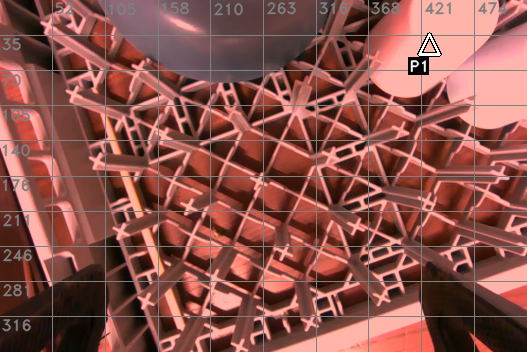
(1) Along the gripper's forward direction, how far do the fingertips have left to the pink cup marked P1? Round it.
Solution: About 6 inches, forward only.
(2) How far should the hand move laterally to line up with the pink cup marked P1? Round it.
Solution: Around 4 inches to the right.
